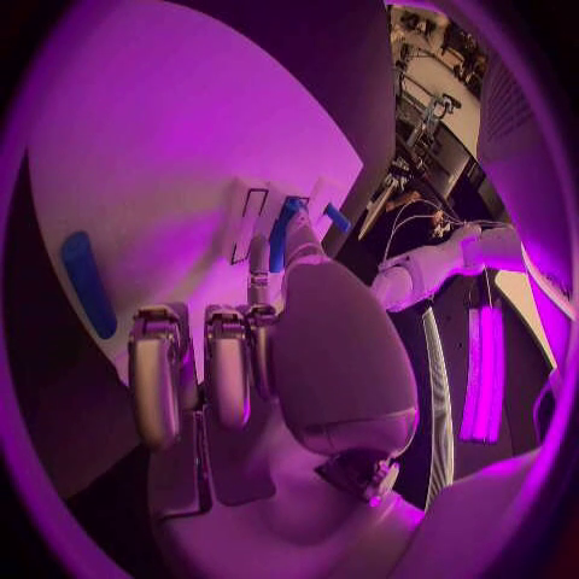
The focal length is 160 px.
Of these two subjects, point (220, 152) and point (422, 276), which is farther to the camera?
point (422, 276)

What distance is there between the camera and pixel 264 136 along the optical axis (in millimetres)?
90

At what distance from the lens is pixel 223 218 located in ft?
0.35

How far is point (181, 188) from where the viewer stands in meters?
0.07

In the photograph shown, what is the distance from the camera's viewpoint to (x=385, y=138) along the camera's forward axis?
27.2 centimetres

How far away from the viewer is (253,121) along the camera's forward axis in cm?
7.7

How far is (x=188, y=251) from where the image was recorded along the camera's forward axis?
99mm

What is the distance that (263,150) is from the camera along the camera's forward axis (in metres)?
0.10

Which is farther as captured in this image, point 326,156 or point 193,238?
point 326,156

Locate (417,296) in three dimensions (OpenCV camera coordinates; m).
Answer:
(0.343, 0.015, 0.341)

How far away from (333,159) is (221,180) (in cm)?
14.9

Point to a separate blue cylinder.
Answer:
(87, 284)

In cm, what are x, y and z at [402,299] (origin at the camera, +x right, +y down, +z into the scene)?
(28.6, 2.2, 34.0)

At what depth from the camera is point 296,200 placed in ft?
0.42

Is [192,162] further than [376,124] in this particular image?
No

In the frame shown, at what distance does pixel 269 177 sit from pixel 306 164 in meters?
0.05

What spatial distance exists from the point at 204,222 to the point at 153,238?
3.4 cm

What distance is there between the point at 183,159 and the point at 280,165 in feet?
0.26
